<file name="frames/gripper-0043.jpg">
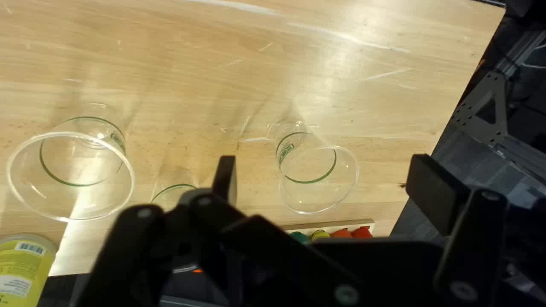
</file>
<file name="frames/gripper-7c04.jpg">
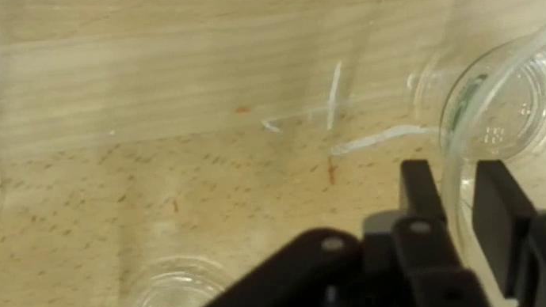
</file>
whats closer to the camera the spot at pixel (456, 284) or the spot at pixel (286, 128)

spot at pixel (456, 284)

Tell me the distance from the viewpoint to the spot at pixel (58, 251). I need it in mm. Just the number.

270

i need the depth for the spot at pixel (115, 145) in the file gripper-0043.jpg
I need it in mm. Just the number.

318

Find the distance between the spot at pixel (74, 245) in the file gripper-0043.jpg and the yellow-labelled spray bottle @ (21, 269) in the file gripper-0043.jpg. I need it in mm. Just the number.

72

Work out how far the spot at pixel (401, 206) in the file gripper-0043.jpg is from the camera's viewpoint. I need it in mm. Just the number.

543

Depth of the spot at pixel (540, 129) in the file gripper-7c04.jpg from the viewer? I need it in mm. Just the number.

252

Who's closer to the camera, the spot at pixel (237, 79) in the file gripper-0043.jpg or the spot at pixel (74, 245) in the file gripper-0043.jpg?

spot at pixel (237, 79) in the file gripper-0043.jpg

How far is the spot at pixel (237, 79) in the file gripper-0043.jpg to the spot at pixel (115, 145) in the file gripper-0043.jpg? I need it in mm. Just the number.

151

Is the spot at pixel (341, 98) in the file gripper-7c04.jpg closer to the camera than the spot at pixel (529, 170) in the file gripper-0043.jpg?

Yes

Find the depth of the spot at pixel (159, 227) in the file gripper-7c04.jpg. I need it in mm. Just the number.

265

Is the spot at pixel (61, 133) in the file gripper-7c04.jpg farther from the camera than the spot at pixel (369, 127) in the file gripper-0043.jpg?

No

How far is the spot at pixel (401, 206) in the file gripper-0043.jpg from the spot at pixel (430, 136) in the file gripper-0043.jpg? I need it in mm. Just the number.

133

